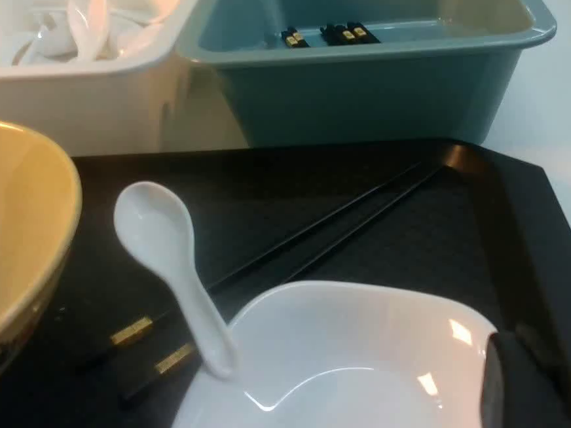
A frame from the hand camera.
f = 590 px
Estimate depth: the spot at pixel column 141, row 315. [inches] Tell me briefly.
Looks like 13 inches.
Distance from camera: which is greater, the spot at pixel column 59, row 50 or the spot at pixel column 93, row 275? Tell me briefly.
the spot at pixel column 59, row 50
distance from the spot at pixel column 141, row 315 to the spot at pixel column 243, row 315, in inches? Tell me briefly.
~3 inches
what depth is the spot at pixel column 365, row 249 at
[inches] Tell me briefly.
I'd say 13 inches.
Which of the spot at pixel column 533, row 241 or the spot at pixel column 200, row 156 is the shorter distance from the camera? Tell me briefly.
The spot at pixel column 533, row 241 is the nearer one.
